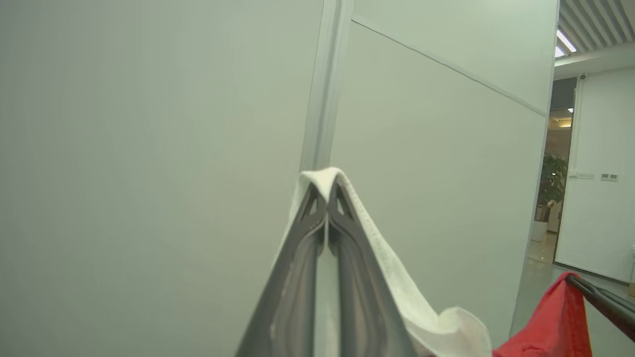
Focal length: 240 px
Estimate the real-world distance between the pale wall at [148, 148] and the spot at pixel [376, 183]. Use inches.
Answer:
19.1 in
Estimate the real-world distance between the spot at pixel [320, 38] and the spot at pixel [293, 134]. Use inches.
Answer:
8.4 in
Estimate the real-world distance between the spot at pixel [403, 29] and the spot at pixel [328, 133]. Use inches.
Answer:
13.5 in
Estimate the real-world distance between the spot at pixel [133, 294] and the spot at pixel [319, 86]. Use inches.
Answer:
20.5 in
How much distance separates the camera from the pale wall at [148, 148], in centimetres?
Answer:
Roughly 40.5 cm from the viewpoint.
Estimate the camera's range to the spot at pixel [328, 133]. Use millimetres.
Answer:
Somewhere near 540 mm.
